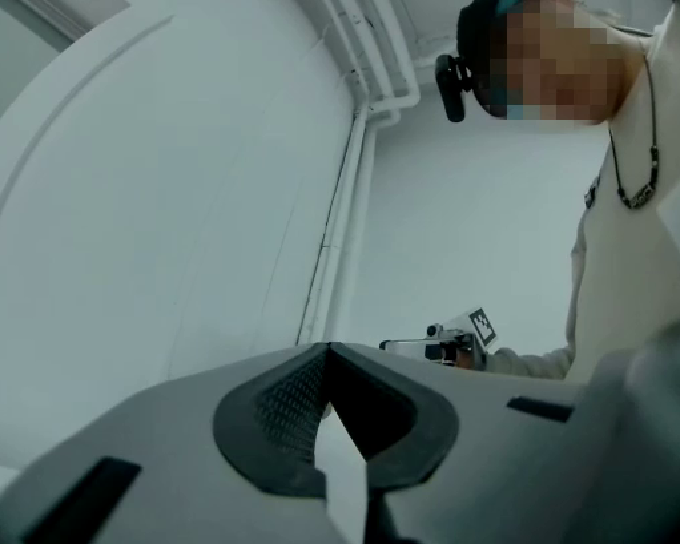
### Tell me if the spot at pixel (302, 214) is nearer to the camera than 20 inches. Return a boolean.
False

### Tell me if the spot at pixel (431, 158) is nearer to the camera than 90 inches. Return a boolean.
True

### Compute the depth of the spot at pixel (341, 101) in camera coordinates. [inches]
Approx. 41.8 inches

### how far away is the spot at pixel (454, 166) from the camera in this shot
[inches]
Approx. 41.6 inches

